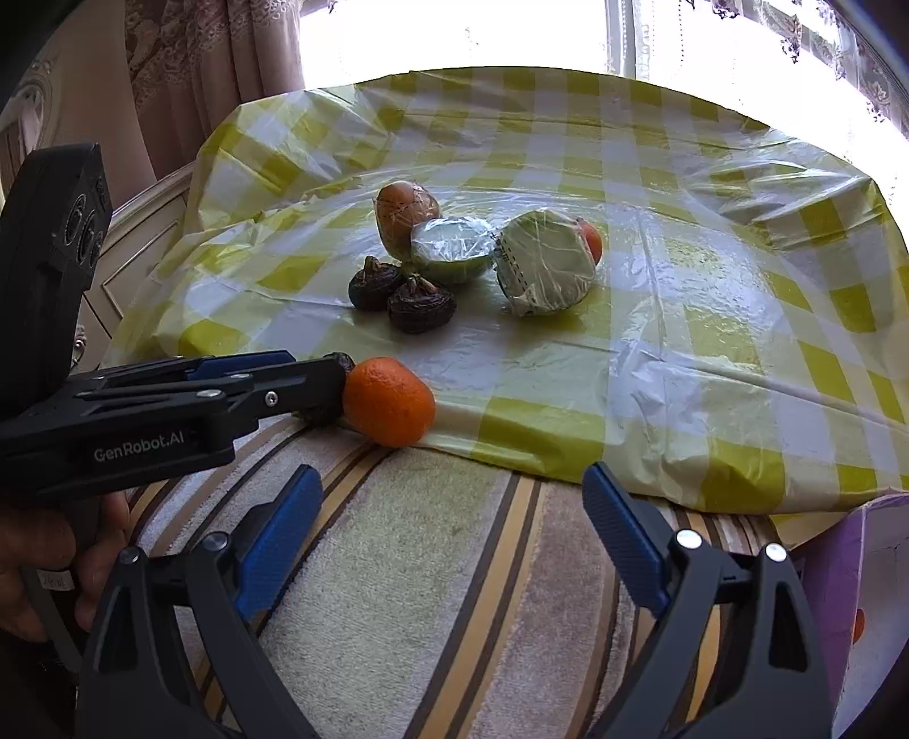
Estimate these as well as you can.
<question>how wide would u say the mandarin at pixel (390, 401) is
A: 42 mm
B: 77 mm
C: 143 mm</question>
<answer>A</answer>
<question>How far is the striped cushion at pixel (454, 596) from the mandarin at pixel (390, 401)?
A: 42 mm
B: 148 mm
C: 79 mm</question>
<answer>C</answer>
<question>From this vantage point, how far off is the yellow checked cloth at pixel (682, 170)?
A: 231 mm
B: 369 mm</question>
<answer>B</answer>
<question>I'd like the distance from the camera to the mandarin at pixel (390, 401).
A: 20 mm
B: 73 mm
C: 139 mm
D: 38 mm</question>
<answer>C</answer>
